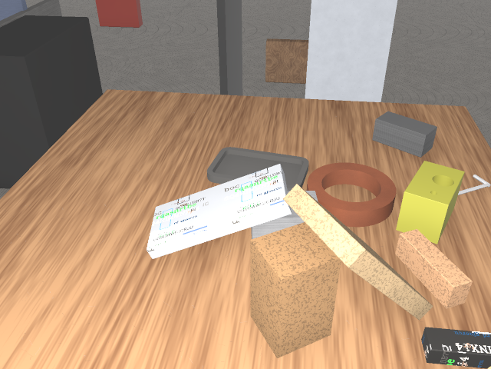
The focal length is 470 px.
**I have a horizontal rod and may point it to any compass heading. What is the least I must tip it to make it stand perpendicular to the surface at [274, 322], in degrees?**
0

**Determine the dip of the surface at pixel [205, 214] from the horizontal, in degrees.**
21

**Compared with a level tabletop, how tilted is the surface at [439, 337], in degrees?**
0

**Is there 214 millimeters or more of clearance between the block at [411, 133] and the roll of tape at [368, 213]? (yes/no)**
No.

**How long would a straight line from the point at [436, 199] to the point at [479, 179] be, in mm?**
173

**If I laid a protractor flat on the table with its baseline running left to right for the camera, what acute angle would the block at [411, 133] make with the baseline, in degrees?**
43

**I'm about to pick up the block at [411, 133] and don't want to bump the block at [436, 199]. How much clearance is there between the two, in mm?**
109

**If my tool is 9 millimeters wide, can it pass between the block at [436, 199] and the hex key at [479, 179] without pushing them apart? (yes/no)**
Yes.

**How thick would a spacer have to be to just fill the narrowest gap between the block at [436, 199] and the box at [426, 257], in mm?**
26

